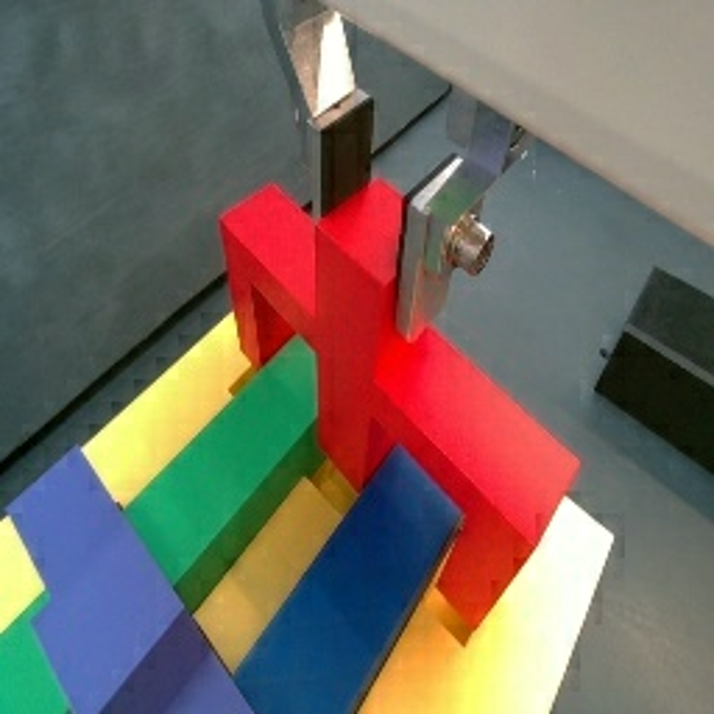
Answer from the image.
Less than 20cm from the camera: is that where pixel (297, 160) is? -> no
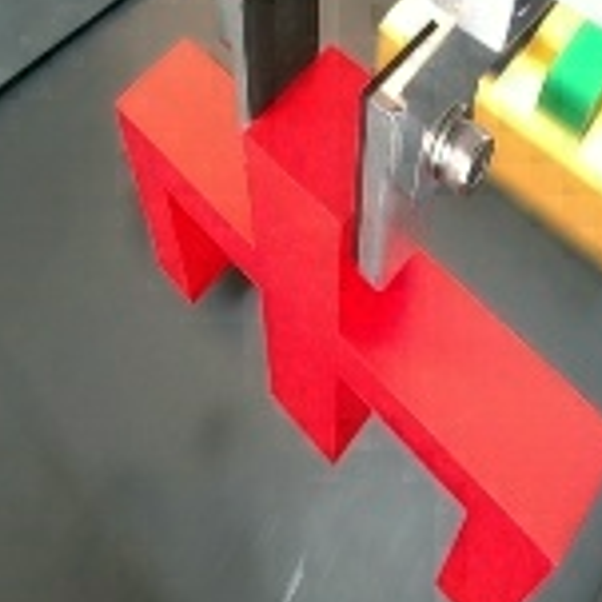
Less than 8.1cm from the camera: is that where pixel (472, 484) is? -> no
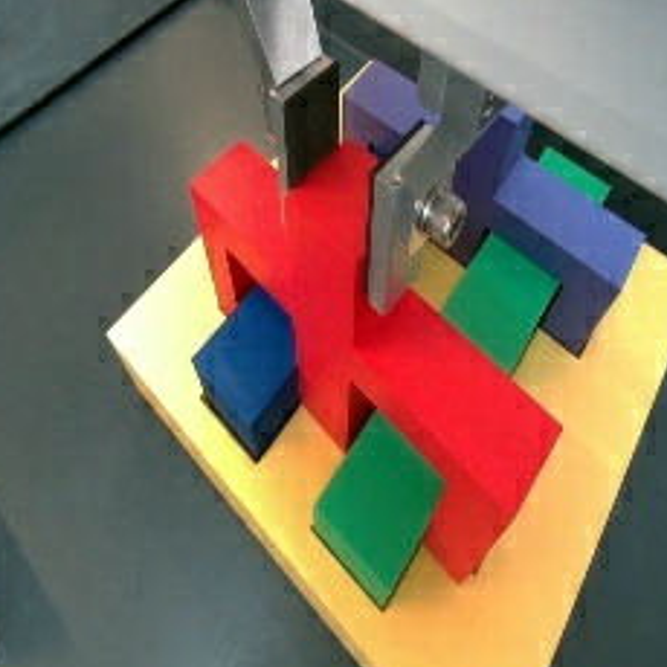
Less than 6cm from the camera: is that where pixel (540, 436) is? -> no
